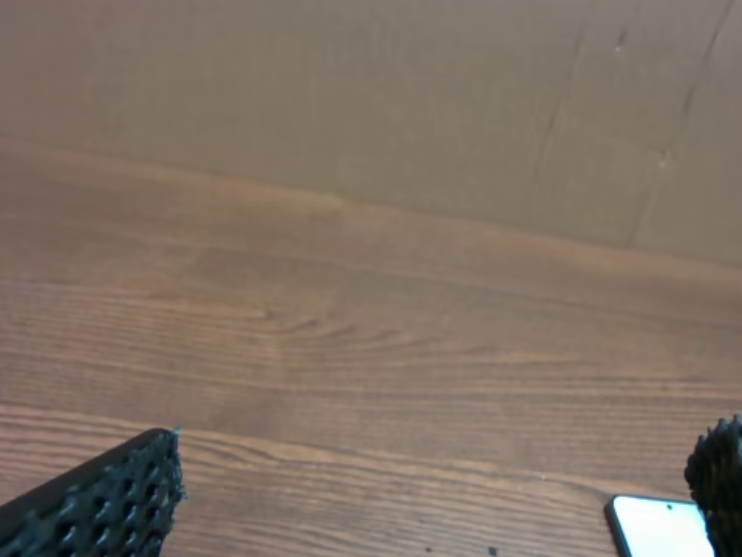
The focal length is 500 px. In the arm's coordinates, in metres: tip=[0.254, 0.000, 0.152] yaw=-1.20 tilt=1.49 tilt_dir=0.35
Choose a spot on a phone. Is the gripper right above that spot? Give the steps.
Phone: at (657, 525)
Where the gripper would land: below the image
Offset right in the image: about 0.170 m
Offset up in the image: about 0.110 m
Image right, in the arm's axes = (cos(yaw), sin(yaw)) = (cos(-1.20), sin(-1.20)) = (0.362, -0.932)
Image up, in the arm's axes = (-sin(yaw), cos(yaw)) = (0.932, 0.362)
Move = offset right * image right + offset up * image up = 0.170 * (0.362, -0.932) + 0.110 * (0.932, 0.362) = (0.164, -0.119) m
New position = tip + move = (0.254, 0.000) + (0.164, -0.119) = (0.418, -0.119) m
Distance to move = sqrt(0.164^2 + (-0.119)^2) = 0.203 m
Lined up (within 0.02 m)? 0.203 >= 0.02, so no
